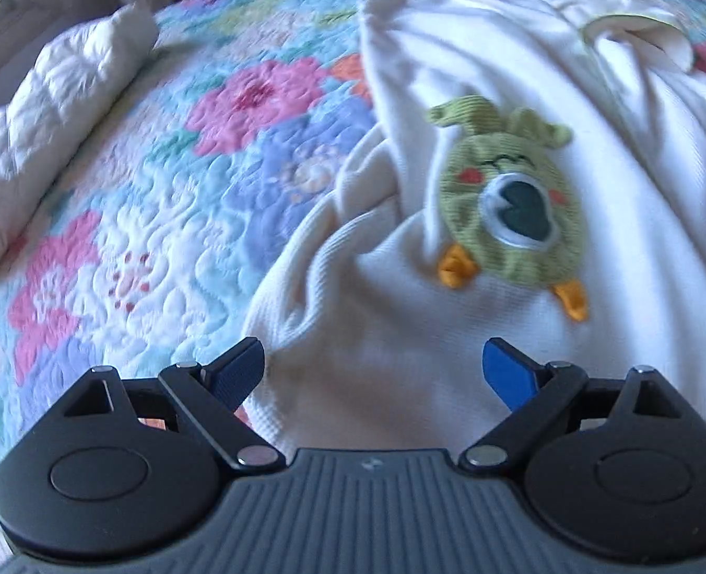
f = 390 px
which nearer the spot at [544, 344] or the floral quilt at pixel [166, 200]: the spot at [544, 344]
the spot at [157, 168] compared to the spot at [381, 291], nearer: the spot at [381, 291]
the spot at [370, 331] distance from viewpoint: 0.172m
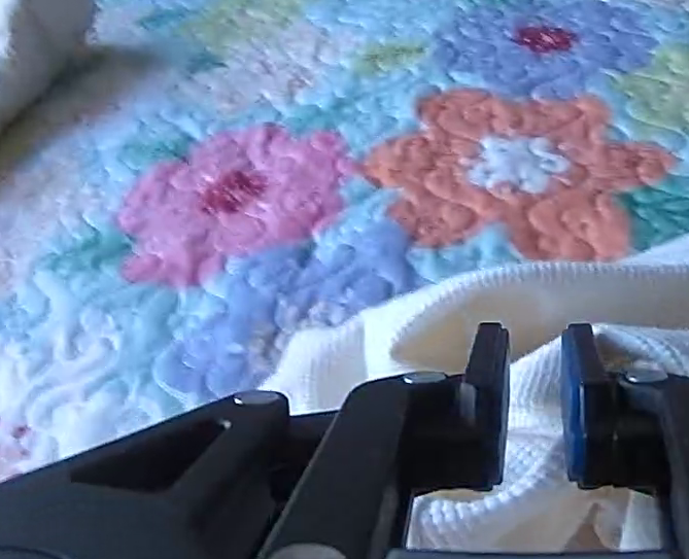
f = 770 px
which nearer the spot at [390, 499] or the spot at [58, 202]: the spot at [390, 499]
the bed at pixel [518, 22] compared to the spot at [487, 183], nearer: the spot at [487, 183]
the spot at [107, 474] distance from viewpoint: 0.085m
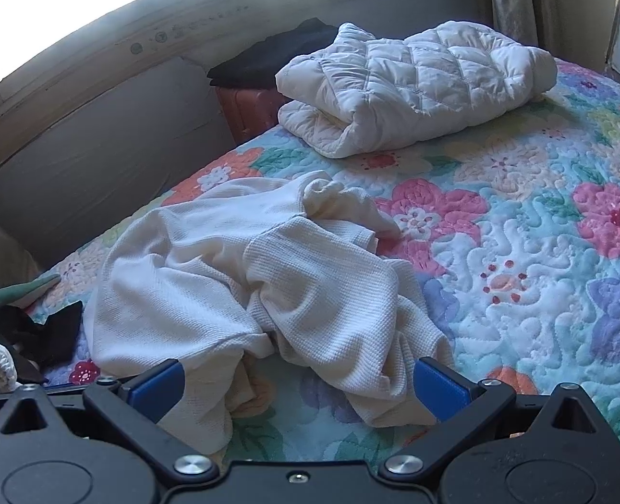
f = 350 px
which nearer the spot at [273, 59] or the folded white quilted jacket at pixel [417, 87]: the folded white quilted jacket at pixel [417, 87]
the spot at [243, 404] compared to the spot at [121, 102], nearer: the spot at [243, 404]
the spot at [241, 447] distance from viewpoint: 0.269m
